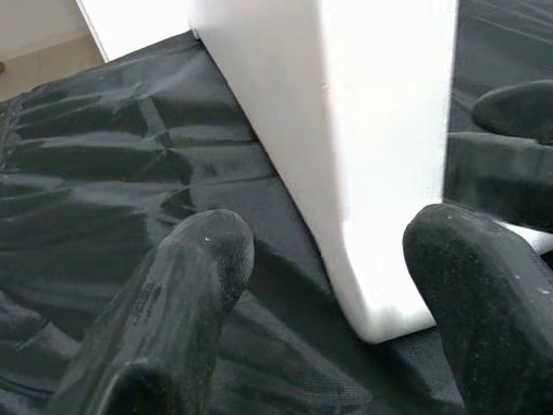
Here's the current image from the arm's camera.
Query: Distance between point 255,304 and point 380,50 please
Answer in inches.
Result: 5 in.
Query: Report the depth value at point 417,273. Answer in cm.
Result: 10 cm.
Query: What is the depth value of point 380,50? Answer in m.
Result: 0.13 m.
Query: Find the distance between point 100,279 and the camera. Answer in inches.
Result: 10 in.
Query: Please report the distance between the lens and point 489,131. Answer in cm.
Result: 21 cm.
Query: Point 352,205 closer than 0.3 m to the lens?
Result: Yes.
